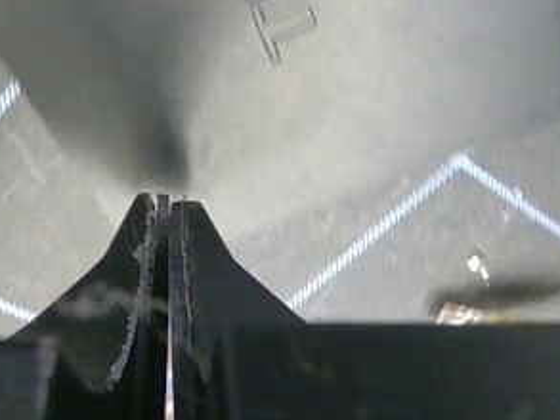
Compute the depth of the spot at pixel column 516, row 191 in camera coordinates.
Roughly 21.4 centimeters from the viewpoint.
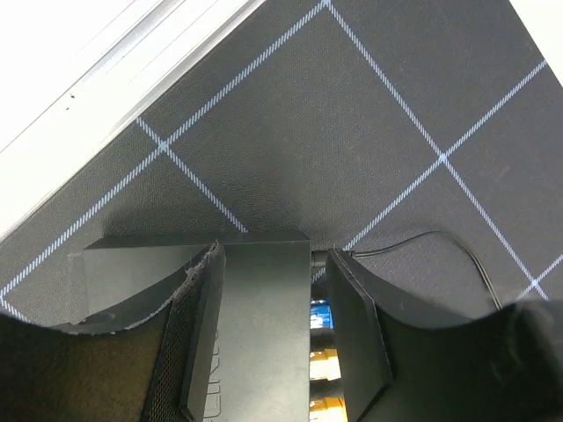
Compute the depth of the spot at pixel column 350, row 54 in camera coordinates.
Roughly 17.7 centimeters from the viewpoint.
